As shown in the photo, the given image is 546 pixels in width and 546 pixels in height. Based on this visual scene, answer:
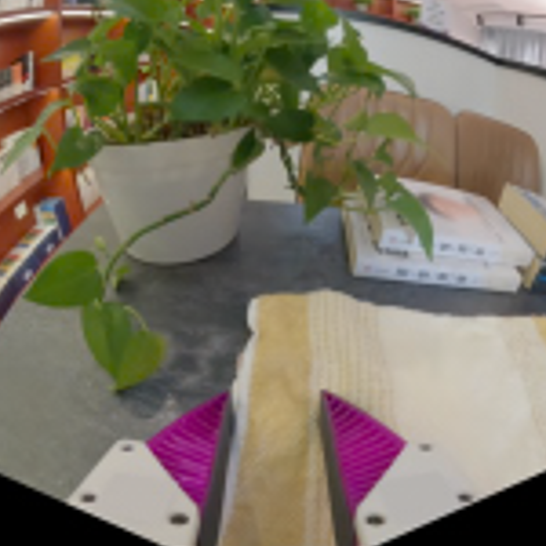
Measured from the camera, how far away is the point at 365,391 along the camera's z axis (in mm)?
193

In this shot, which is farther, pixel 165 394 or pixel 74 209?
pixel 74 209

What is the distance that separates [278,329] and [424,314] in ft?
0.43

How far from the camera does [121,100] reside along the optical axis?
0.606 ft

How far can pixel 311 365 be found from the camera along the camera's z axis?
206mm

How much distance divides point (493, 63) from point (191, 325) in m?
1.61

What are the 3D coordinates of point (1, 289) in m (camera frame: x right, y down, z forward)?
(-1.223, 0.075, 1.033)

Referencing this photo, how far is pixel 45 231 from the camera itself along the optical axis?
1.44 metres

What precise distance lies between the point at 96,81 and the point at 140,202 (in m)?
0.12

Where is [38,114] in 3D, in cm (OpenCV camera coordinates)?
(-120.5, -81.4, 113.0)

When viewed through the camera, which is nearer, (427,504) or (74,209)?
(427,504)

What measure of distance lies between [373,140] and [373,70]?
55.1 cm

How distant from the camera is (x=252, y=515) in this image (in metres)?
0.13

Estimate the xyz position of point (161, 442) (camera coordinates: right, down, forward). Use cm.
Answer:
(-4.1, 6.2, 10.0)

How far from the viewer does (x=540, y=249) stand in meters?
0.29

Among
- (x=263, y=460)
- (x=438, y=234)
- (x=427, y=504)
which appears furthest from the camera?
(x=438, y=234)

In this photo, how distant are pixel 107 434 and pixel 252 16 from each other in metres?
0.28

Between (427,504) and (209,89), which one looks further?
(209,89)

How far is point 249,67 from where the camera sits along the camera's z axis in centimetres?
19.5

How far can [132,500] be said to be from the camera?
0.213 ft

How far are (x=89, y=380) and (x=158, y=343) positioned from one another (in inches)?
2.74

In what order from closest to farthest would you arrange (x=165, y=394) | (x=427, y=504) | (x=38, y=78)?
(x=427, y=504)
(x=165, y=394)
(x=38, y=78)

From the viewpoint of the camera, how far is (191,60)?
157 millimetres
